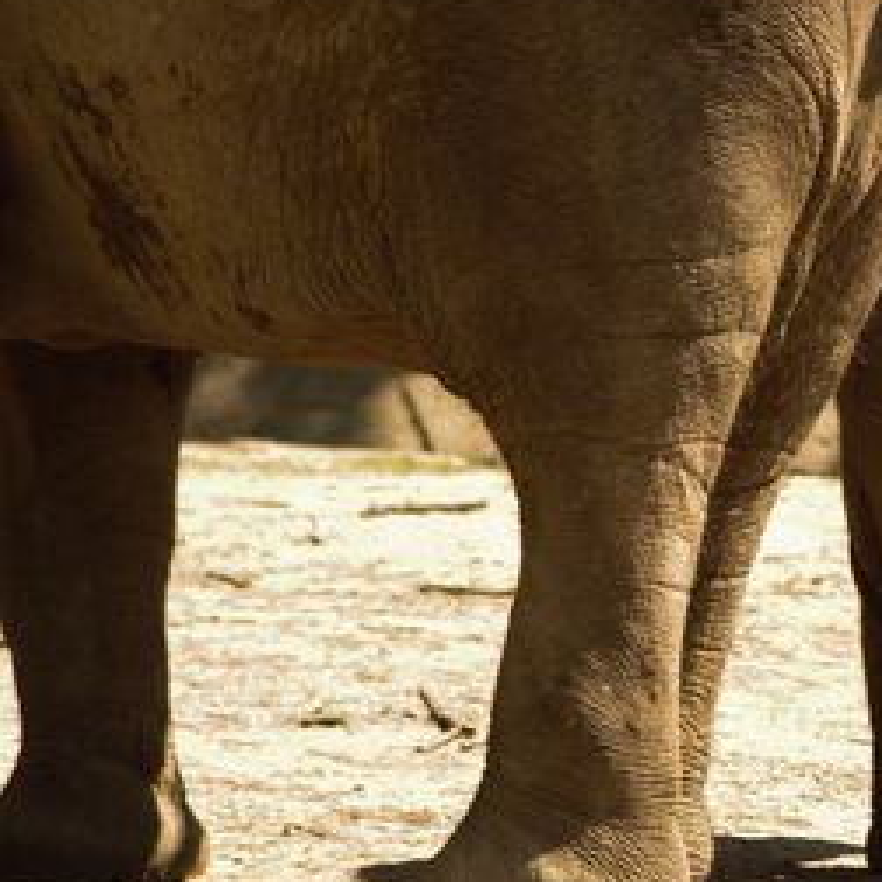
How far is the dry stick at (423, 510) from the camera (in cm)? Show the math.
Edges: (360, 511), (488, 505)
True size ~ 39.5 cm
Size in the image = sqrt((488 - 360)**2 + (511 - 505)**2) = 128 px
Focal length ~ 8500 px
Distance from the camera = focal length * true size / size in the image = 8500 * 39.5 / 128 = 2623.0 cm
